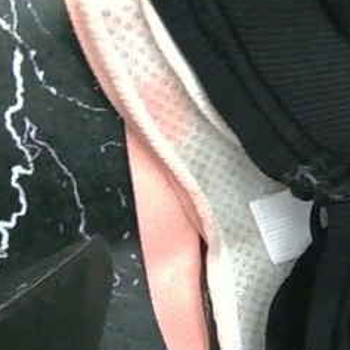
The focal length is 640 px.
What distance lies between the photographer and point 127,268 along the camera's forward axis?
0.708 feet

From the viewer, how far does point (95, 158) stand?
8.09 inches

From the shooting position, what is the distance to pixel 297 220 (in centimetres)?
19.8

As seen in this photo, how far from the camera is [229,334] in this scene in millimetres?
205

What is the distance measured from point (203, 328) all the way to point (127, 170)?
0.187 ft

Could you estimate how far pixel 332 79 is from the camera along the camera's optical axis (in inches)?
6.76

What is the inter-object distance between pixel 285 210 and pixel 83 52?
7.7cm

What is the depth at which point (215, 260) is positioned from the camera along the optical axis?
20.0cm

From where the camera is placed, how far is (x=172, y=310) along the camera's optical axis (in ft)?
0.673

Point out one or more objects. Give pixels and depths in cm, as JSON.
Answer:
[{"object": "bra", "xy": [343, 37], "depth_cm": 17.0}]

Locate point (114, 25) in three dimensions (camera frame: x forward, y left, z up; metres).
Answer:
(0.172, 0.015, 0.039)

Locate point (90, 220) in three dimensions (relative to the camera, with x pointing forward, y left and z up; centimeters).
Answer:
(21.1, 2.5, -1.4)

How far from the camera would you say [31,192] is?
0.680 ft

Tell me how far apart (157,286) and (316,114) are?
0.245 ft

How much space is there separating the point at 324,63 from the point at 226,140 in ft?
0.122
